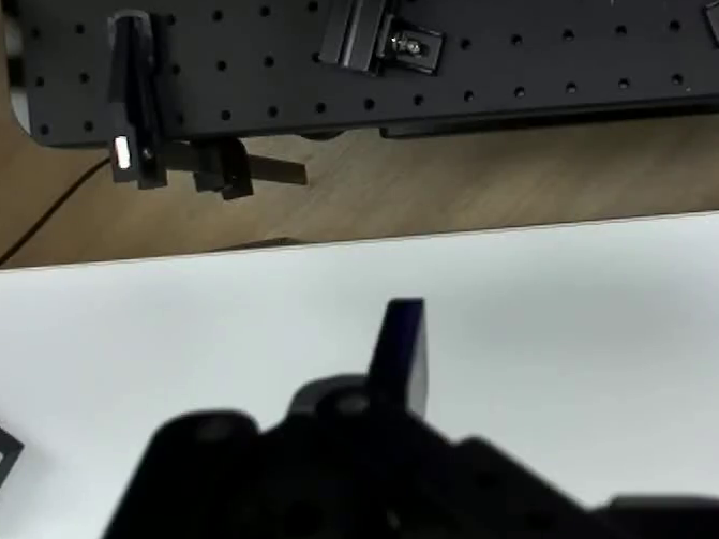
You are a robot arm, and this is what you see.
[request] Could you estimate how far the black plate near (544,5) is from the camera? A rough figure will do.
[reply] 44 cm
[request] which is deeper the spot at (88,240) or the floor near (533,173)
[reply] The spot at (88,240)
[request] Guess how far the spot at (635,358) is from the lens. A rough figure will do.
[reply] 51 cm
